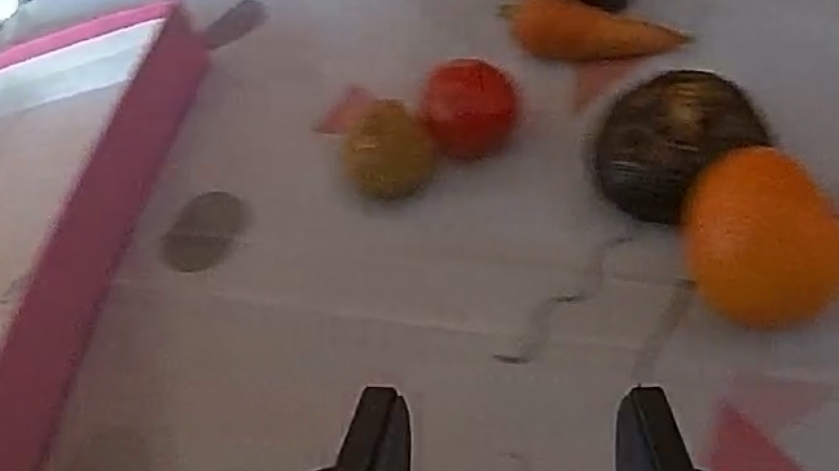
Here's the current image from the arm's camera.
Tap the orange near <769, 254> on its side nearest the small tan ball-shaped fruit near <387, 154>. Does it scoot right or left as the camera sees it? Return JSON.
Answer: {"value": "right"}
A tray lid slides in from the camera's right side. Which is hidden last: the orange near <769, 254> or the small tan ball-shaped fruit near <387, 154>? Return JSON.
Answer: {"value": "the small tan ball-shaped fruit"}
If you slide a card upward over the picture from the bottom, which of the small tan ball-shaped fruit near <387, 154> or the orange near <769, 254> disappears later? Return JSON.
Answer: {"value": "the small tan ball-shaped fruit"}
